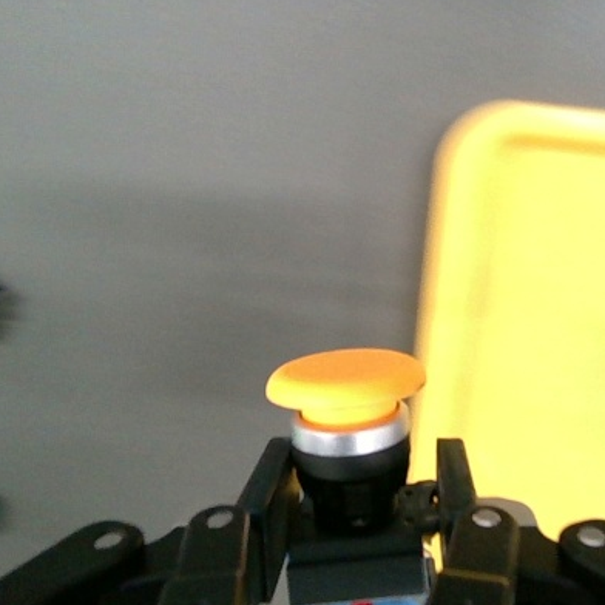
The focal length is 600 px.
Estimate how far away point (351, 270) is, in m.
0.37
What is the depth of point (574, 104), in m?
0.33
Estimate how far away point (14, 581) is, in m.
0.10
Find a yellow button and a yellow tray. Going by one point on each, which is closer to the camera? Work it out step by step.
Yellow button: at (343, 389), depth ≈ 13.5 cm
Yellow tray: at (602, 244), depth ≈ 34.3 cm
Compare the depths: 13.5 < 34.3
Closer to the camera: yellow button
